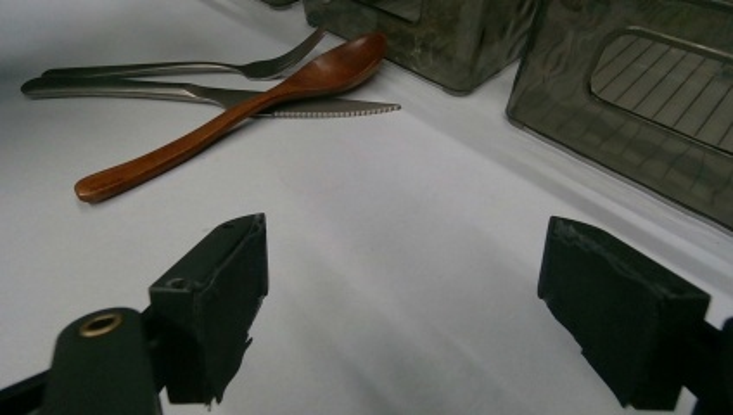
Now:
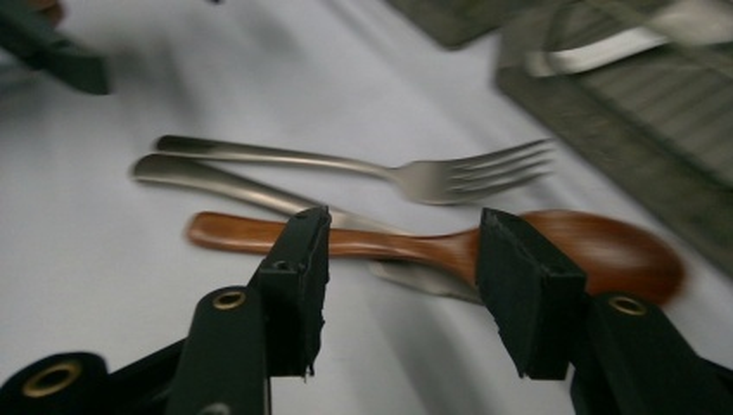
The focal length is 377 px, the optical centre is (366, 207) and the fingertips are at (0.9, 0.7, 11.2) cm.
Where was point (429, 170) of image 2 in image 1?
[265, 65]
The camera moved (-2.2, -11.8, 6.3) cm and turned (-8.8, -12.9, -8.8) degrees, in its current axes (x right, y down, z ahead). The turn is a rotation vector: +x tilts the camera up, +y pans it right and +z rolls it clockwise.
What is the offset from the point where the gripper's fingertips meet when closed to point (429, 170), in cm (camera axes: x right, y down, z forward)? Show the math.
Same point in image 1: (265, 65)
Lens distortion: small
With the camera's turn undone = (265, 65) rotated by (8.8, 12.9, 8.8) degrees = (376, -9)
Disparity in y = -9 - 170 = -179 px
Pixels from centre = -9 - 207 = -216 px
Depth = (focal length · move down - pixels from centre · move ahead) / disparity = (377 · (-11.8) - (-216) · 6.3) / (-179) = (-4448.6 - (-1360.8)) / (-179) = -3087.8 / (-179) = 17.3 cm
Right of the camera = (x - centre x) · depth / focal length = (429 - 366) · 17.3 / 377 = 2.9 cm
Down from the camera = (y - centre y) · depth / focal length = (170 - 207) · 17.3 / 377 = -1.7 cm
From the fingertips = (right, down, depth) - fingertips = (2.9, -1.7, 17.3) - (0.9, 0.7, 11.2) = (2.0, -2.4, 6.1) cm
Would closing now pinch that exact spot? no
